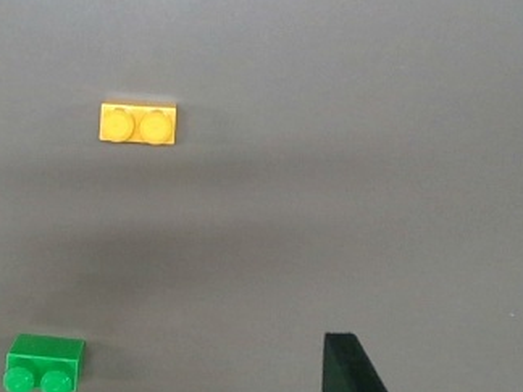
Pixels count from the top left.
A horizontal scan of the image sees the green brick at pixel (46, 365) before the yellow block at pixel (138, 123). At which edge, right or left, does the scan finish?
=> right
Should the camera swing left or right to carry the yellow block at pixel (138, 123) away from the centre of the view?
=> right
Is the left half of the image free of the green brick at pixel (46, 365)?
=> no
